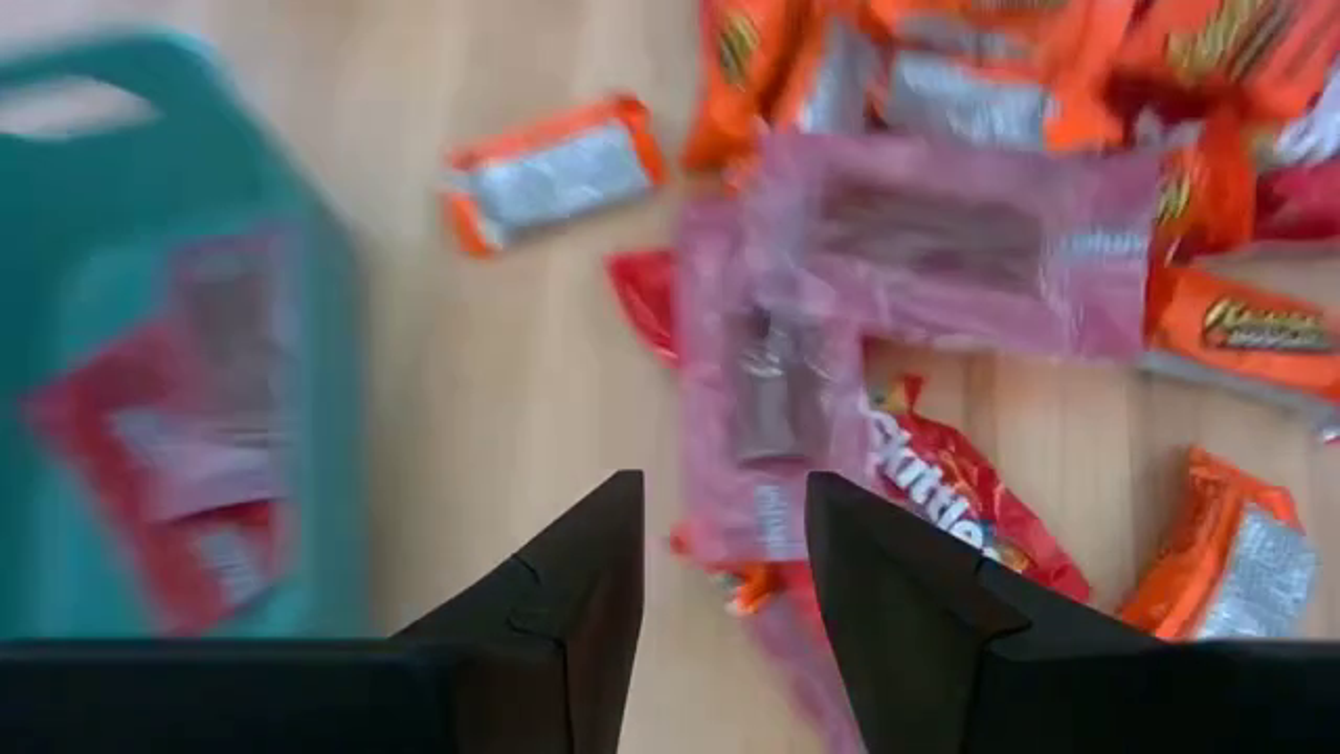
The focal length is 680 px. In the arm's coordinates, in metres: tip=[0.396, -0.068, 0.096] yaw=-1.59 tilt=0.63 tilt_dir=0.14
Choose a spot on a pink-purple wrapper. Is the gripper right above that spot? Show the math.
Pink-purple wrapper: at (765, 398)
Where the gripper would land: (747, 530)
Gap right in the image ≈ 0.006 m
Gap up in the image ≈ 0.037 m
Image right, in the arm's axes = (cos(yaw), sin(yaw)) = (cos(-1.59), sin(-1.59)) = (-0.019, -1.000)
Image up, in the arm's axes = (-sin(yaw), cos(yaw)) = (1.000, -0.019)
Move = gap right · image right + gap up · image up = 0.006 · (-0.019, -1.000) + 0.037 · (1.000, -0.019) = (0.037, -0.007) m
Target = tip + move = (0.396, -0.068) + (0.037, -0.007) = (0.433, -0.075) m
Distance to move = √(0.037² + (-0.007)²) = 0.038 m
Lined up (within 0.02 m)? 0.038 ≥ 0.02, so no
